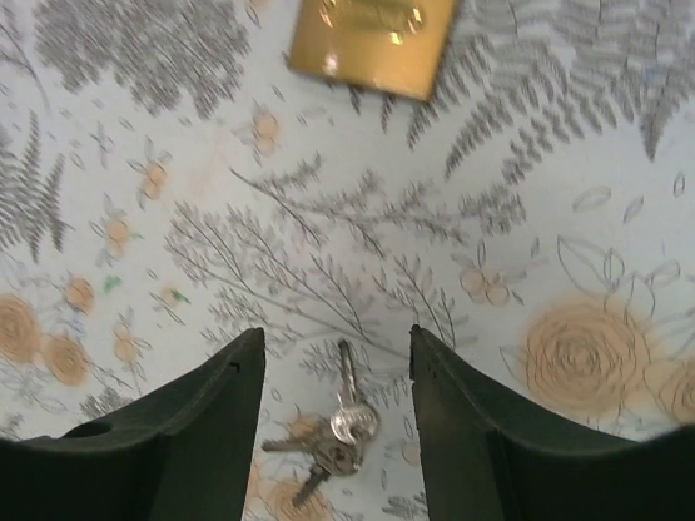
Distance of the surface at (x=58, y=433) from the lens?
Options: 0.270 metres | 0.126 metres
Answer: 0.270 metres
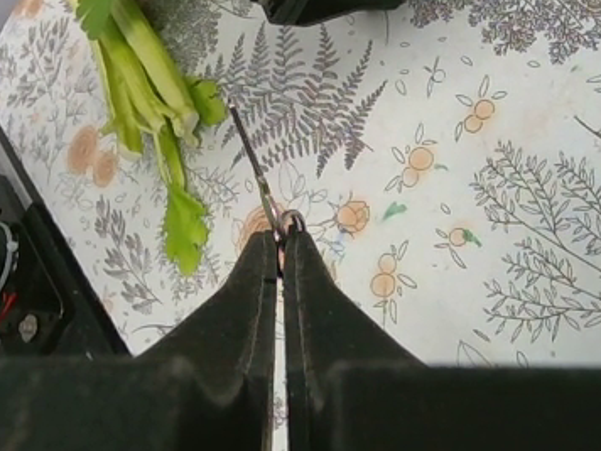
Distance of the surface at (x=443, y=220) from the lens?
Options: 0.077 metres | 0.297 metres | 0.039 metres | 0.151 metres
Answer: 0.297 metres
